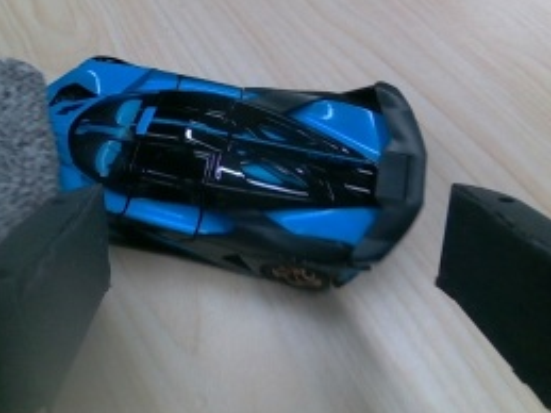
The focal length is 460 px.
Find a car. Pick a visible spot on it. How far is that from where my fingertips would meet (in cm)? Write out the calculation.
Where the fingertips would meet: at (271, 209), depth ≈ 11.2 cm
Car: at (262, 179), depth ≈ 14.5 cm
Ahead = object depth − fingertip depth = 14.5 − 11.2 = 3.3 cm
Right of the fingertips ≈ 0.0 cm
Down from the fingertips ≈ -0.7 cm
Straight-line distance = √(ahead² + right² + down²) = √(3.3² + 0.0² + (-0.7)²) = 3.4 cm
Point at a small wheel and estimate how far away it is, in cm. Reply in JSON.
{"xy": [296, 275], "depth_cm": 15.0}
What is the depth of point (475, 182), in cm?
17.4
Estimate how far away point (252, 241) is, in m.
0.141
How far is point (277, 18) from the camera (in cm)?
22.3
